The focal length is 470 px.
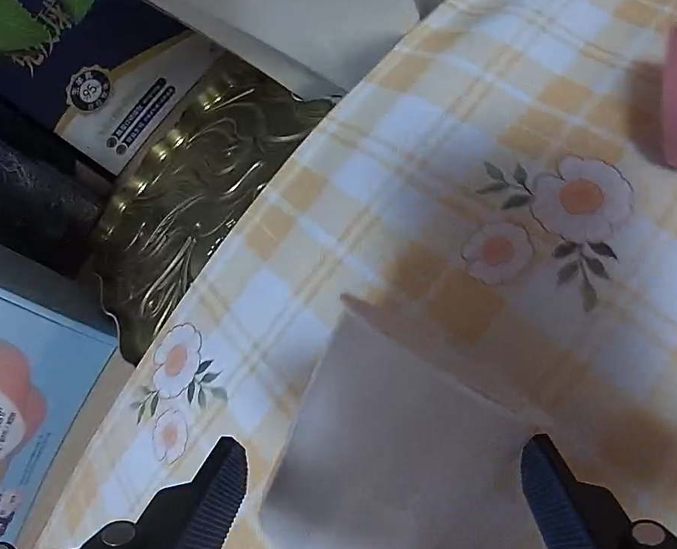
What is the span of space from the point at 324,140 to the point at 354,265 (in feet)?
0.250

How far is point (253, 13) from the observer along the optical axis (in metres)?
0.200

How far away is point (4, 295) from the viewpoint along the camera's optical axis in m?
0.233

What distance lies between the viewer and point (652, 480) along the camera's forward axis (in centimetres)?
10.3

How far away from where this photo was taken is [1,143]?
0.295 meters

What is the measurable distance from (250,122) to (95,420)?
0.245 m

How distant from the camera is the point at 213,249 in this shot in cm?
29.0

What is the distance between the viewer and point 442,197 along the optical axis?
0.184m

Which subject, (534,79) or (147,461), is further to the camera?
(147,461)

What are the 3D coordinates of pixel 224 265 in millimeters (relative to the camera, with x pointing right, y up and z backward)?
(-58, 5, -234)

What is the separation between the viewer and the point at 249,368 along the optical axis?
19.7 centimetres

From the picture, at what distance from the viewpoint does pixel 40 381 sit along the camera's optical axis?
27.2cm

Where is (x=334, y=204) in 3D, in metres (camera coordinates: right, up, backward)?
(-0.002, 0.032, -0.211)

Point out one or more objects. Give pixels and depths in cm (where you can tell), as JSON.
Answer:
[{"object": "small white cup", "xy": [400, 452]}, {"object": "checked tablecloth", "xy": [649, 391], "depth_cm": 11.5}]

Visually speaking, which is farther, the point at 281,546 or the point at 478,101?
the point at 478,101

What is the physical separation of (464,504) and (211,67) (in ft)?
1.413

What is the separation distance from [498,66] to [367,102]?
0.068 m

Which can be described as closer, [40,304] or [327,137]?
[327,137]
